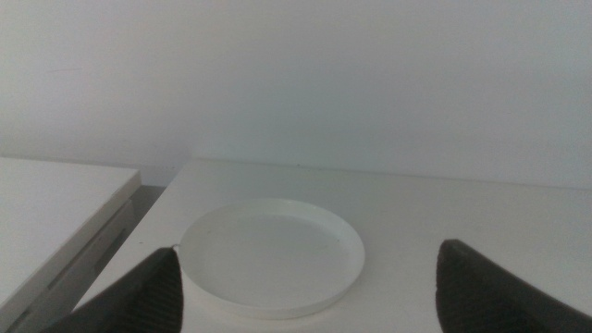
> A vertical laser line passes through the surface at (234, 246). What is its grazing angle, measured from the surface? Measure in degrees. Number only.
89
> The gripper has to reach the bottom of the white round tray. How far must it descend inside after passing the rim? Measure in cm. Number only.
1.7
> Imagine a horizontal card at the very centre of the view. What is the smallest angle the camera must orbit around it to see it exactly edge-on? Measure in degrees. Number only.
24
